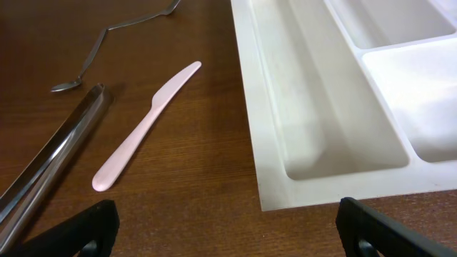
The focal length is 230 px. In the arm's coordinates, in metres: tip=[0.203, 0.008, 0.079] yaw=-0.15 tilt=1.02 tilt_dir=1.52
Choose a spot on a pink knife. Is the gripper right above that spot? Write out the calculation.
Pink knife: pixel (103, 179)
Going straight down, the gripper lands at: (247, 239)
Error right in the image ≈ -0.131 m
Error up in the image ≈ 0.052 m
Image right, in the arm's axes = (cos(yaw), sin(yaw)) = (cos(-0.15), sin(-0.15)) = (0.989, -0.149)
Image up, in the arm's axes = (-sin(yaw), cos(yaw)) = (0.149, 0.989)
Move = error right × image right + error up × image up = -0.131 × (0.989, -0.149) + 0.052 × (0.149, 0.989) = (-0.122, 0.071) m
New position = tip + move = (0.203, 0.008) + (-0.122, 0.071) = (0.081, 0.079) m
Distance to move = √((-0.122)² + 0.071²) = 0.141 m
Lined up (within 0.02 m)? 0.141 ≥ 0.02, so no
